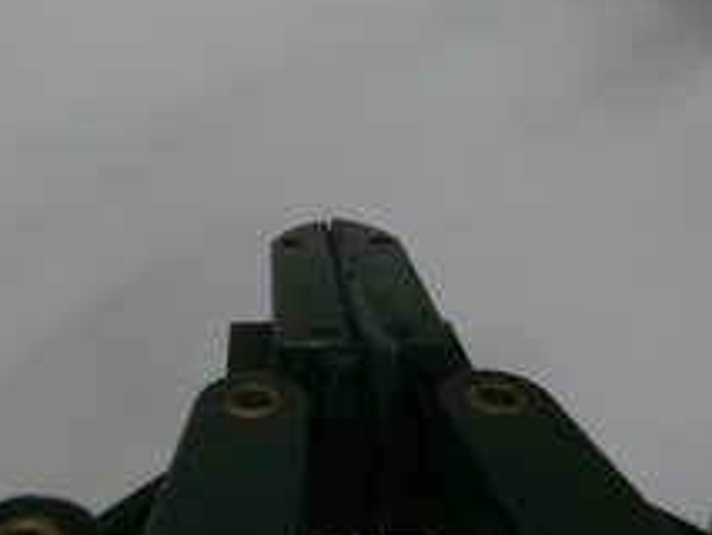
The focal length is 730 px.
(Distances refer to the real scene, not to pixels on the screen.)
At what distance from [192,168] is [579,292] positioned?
0.093 m

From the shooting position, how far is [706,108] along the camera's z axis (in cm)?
18.4

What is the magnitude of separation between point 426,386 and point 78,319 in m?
0.105

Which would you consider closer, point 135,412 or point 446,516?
point 446,516

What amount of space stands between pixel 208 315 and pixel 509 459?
106mm

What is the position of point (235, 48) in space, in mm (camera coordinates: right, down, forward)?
(-33, -59, 189)

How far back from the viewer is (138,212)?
16.9 centimetres

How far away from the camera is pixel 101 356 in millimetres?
154

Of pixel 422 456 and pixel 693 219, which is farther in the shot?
pixel 693 219

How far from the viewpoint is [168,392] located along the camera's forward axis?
15.2 cm

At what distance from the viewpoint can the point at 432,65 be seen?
0.188m

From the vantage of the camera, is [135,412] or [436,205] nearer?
[135,412]

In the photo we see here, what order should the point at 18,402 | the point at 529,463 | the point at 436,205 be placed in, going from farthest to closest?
the point at 436,205 → the point at 18,402 → the point at 529,463

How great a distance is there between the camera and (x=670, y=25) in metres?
0.194

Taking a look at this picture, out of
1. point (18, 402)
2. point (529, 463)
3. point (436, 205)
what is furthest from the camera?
point (436, 205)

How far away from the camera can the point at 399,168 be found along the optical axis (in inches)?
6.89

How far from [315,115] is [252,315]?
0.055 m

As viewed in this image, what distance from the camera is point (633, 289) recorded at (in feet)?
0.539

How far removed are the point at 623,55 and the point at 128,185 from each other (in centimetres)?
12.8

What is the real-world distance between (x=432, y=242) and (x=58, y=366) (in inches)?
3.44

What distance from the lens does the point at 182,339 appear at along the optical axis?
156mm

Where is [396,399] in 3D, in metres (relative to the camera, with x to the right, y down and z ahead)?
(0.004, 0.014, 0.077)

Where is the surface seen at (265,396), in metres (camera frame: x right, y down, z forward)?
(-0.009, 0.012, 0.068)
